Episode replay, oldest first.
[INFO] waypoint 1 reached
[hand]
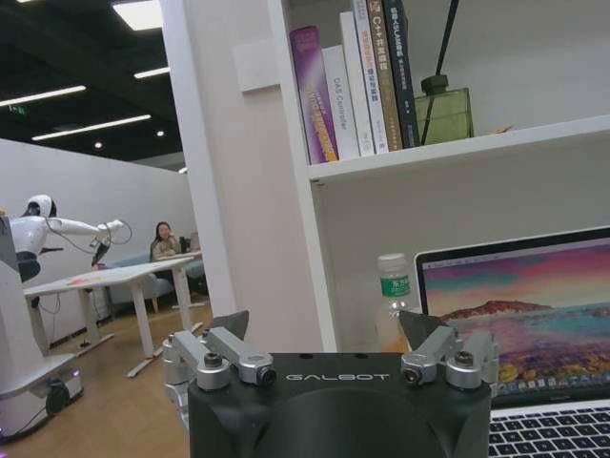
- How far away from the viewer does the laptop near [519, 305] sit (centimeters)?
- About 44.2 cm.
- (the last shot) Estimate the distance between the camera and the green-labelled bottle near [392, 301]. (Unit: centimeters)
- About 53.4 cm.
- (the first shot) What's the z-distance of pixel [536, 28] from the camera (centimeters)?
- About 67.8 cm.
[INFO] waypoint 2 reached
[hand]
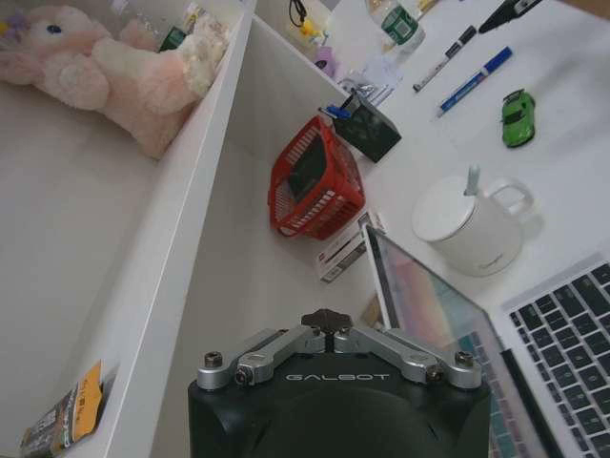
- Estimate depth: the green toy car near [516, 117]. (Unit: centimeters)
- About 48.8 cm.
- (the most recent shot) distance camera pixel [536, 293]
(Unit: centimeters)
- About 37.8 cm.
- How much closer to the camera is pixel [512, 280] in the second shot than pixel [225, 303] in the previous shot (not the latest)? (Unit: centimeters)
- 36.8 cm.
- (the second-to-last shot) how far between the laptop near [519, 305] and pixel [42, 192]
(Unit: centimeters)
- About 480.7 cm.
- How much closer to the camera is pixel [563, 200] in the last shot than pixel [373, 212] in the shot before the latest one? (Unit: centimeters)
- 32.8 cm.
